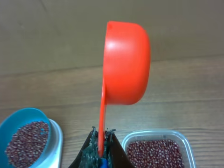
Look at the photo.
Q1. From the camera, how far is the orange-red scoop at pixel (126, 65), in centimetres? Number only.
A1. 9.3

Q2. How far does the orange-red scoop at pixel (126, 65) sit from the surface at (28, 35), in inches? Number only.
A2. 19.4

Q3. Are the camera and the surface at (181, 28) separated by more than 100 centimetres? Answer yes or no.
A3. No

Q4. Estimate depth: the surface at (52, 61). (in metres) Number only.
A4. 0.584

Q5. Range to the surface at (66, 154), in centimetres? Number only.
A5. 44.6

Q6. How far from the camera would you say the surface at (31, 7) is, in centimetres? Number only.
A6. 39.7

